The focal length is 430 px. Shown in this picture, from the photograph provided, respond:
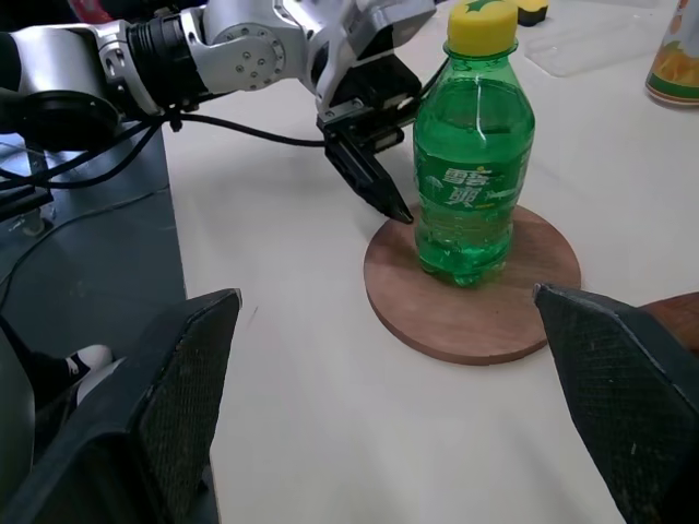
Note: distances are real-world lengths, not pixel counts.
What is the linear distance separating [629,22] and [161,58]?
550 millimetres

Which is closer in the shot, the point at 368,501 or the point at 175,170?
the point at 368,501

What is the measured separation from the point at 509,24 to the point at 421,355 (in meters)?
0.180

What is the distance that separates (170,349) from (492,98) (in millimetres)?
181

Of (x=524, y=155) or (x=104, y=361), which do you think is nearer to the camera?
(x=524, y=155)

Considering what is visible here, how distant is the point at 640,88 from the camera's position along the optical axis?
1.414 feet

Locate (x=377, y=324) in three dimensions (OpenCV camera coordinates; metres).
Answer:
(0.020, 0.041, 0.281)

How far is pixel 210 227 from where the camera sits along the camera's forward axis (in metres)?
0.365

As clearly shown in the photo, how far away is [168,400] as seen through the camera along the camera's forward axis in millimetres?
65

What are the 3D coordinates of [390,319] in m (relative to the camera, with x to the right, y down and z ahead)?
(0.028, 0.036, 0.272)

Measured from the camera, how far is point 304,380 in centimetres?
26.2

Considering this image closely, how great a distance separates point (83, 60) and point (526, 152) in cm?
29.1

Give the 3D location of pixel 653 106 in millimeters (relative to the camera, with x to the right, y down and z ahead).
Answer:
(296, -151, 411)

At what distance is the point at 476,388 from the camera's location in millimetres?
245

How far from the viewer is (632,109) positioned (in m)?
0.410

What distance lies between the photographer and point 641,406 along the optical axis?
6.7cm

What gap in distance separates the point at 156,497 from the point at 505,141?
195 millimetres

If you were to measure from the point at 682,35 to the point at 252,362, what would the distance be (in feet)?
1.456

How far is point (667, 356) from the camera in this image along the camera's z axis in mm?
66

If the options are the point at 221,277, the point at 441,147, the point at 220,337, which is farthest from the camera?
the point at 221,277

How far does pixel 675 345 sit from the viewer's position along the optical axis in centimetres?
6.8

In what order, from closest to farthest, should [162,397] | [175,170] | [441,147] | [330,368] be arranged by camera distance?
[162,397] < [441,147] < [330,368] < [175,170]

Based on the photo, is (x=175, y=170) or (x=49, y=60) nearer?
(x=49, y=60)
